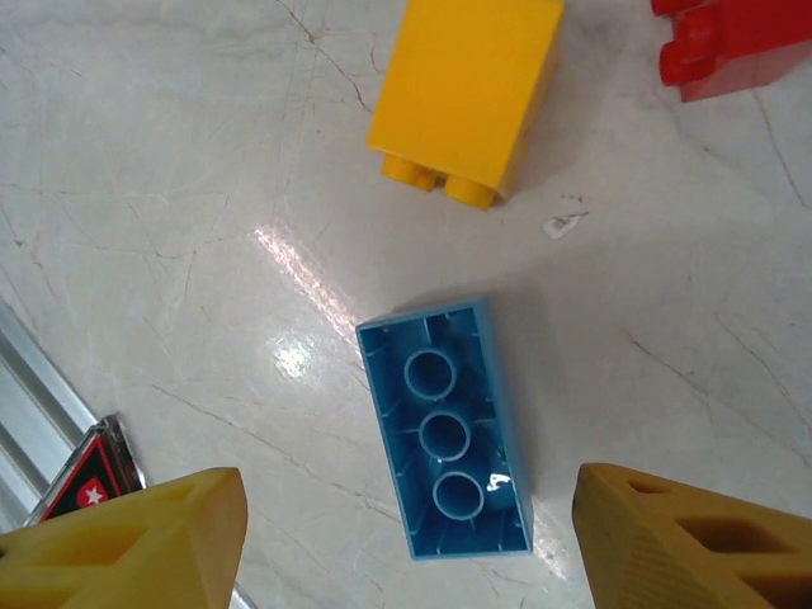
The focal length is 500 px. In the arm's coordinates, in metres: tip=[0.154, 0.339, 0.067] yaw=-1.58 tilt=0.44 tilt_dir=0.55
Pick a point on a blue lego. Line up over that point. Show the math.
Blue lego: pixel (429, 360)
Spot straight below the gripper: (440, 433)
Gap right in the picture ≈ -0.004 m
Gap up in the picture ≈ 0.017 m
Picture right, in the arm's axes = (cos(yaw), sin(yaw)) = (cos(-1.58), sin(-1.58)) = (-0.009, -1.000)
Picture up, in the arm's axes = (-sin(yaw), cos(yaw)) = (1.000, -0.009)
Move = gap right * picture right + gap up * picture up = -0.004 * (-0.009, -1.000) + 0.017 * (1.000, -0.009) = (0.017, 0.004) m
Goal = tip + move = (0.154, 0.339) + (0.017, 0.004) = (0.171, 0.343) m
Length of the move = sqrt(0.017^2 + 0.004^2) = 0.017 m
Lined up to begin with (within 0.02 m)? 0.017 < 0.02, so yes
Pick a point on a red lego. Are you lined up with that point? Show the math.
Red lego: pixel (733, 45)
Spot straight below the gripper: (440, 433)
Gap right in the picture ≈ 0.058 m
Gap up in the picture ≈ 0.082 m
Picture right, in the arm's axes = (cos(yaw), sin(yaw)) = (cos(-1.58), sin(-1.58)) = (-0.009, -1.000)
Picture up, in the arm's axes = (-sin(yaw), cos(yaw)) = (1.000, -0.009)
Move = gap right * picture right + gap up * picture up = 0.058 * (-0.009, -1.000) + 0.082 * (1.000, -0.009) = (0.081, -0.059) m
Goal = tip + move = (0.154, 0.339) + (0.081, -0.059) = (0.235, 0.280) m
Length of the move = sqrt(0.081^2 + (-0.059)^2) = 0.100 m
Lined up (within 0.02 m)? 0.100 >= 0.02, so no
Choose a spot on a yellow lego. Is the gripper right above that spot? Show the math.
Yellow lego: pixel (472, 66)
Spot straight below the gripper: (440, 433)
Gap right in the picture ≈ 0.010 m
Gap up in the picture ≈ 0.083 m
Picture right, in the arm's axes = (cos(yaw), sin(yaw)) = (cos(-1.58), sin(-1.58)) = (-0.009, -1.000)
Picture up, in the arm's axes = (-sin(yaw), cos(yaw)) = (1.000, -0.009)
Move = gap right * picture right + gap up * picture up = 0.010 * (-0.009, -1.000) + 0.083 * (1.000, -0.009) = (0.083, -0.011) m
Goal = tip + move = (0.154, 0.339) + (0.083, -0.011) = (0.237, 0.328) m
Length of the move = sqrt(0.083^2 + (-0.011)^2) = 0.084 m
Lined up (within 0.02 m)? 0.084 >= 0.02, so no
